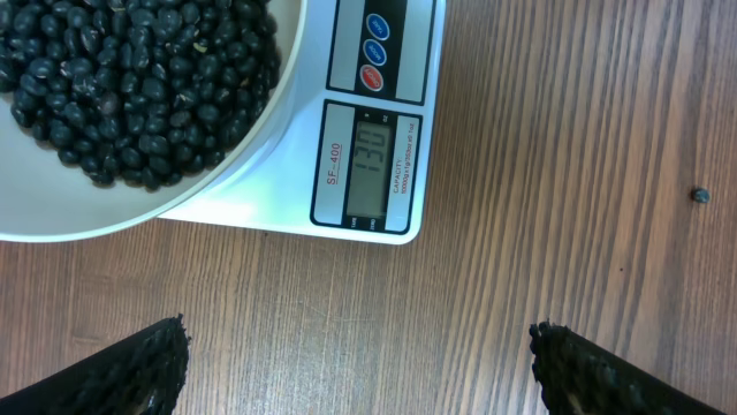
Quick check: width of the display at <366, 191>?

0.7 inches

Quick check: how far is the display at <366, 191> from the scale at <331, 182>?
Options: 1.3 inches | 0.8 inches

0.8 inches

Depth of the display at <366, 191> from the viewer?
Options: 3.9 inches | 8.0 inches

8.0 inches

